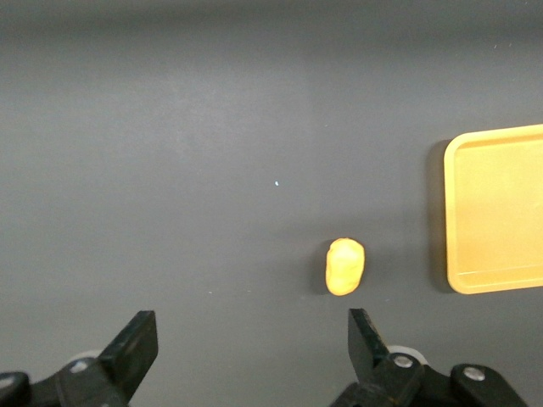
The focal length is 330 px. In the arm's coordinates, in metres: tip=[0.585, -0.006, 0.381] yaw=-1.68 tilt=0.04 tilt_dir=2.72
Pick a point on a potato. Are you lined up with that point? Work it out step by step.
Potato: at (344, 266)
Going straight down, the gripper lands at: (271, 215)
Gap right in the picture ≈ 0.115 m
Gap up in the picture ≈ -0.075 m
Picture right, in the arm's axes = (cos(yaw), sin(yaw)) = (cos(-1.68), sin(-1.68)) = (-0.109, -0.994)
Picture up, in the arm's axes = (-sin(yaw), cos(yaw)) = (0.994, -0.109)
Move = gap right * picture right + gap up * picture up = 0.115 * (-0.109, -0.994) + (-0.075) * (0.994, -0.109) = (-0.087, -0.106) m
Goal = tip + move = (0.585, -0.006) + (-0.087, -0.106) = (0.498, -0.112) m
Length of the move = sqrt((-0.087)^2 + (-0.106)^2) = 0.137 m
Lined up (within 0.02 m)? 0.137 >= 0.02, so no
